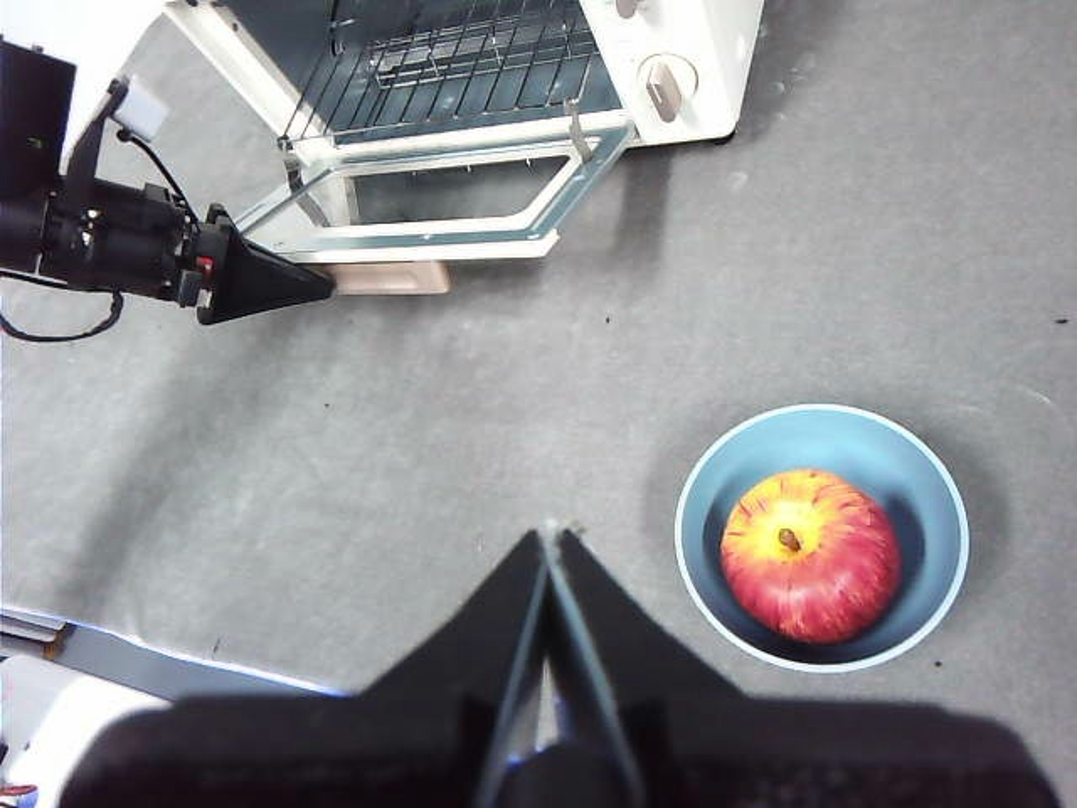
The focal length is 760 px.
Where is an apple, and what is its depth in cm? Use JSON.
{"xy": [810, 546], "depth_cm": 31.8}
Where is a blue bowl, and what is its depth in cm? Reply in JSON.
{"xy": [847, 441], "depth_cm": 36.2}
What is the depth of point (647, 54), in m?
0.440
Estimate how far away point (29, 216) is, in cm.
38.1
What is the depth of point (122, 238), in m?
0.410
